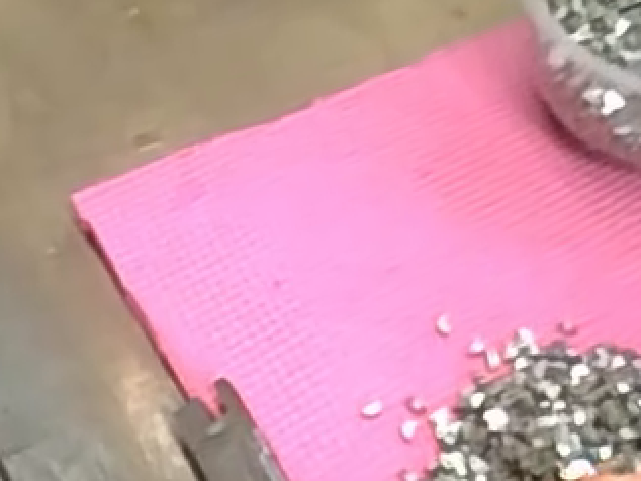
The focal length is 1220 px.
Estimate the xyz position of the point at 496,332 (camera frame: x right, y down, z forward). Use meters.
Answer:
(0.056, 0.029, 0.396)

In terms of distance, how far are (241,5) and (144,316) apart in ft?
0.52

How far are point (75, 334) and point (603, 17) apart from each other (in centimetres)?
21.8

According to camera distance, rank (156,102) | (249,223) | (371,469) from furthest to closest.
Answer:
(156,102) > (249,223) > (371,469)

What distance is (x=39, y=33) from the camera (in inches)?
18.60

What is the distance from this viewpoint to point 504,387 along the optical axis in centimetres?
38.2

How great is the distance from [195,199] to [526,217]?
116mm

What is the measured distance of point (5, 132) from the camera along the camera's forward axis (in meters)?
0.44

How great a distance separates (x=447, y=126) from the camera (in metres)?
0.45

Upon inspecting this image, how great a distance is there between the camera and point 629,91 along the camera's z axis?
0.42m

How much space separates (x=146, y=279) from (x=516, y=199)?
0.13 meters

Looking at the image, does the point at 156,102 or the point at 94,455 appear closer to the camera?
the point at 94,455

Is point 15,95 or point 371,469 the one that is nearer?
point 371,469

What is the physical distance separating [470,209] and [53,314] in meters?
0.15

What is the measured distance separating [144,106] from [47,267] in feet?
0.26

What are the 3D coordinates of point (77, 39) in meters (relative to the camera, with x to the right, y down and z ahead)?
(-0.095, -0.079, 0.471)

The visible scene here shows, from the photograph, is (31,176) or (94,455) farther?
(31,176)

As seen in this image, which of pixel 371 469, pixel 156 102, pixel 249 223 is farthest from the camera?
pixel 156 102

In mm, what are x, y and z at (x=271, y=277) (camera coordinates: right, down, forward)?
(-16, 12, 403)

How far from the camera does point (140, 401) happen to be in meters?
0.39

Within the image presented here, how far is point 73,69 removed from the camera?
1.519ft

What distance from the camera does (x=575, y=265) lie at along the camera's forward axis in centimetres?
41.7

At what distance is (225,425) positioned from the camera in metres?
0.36
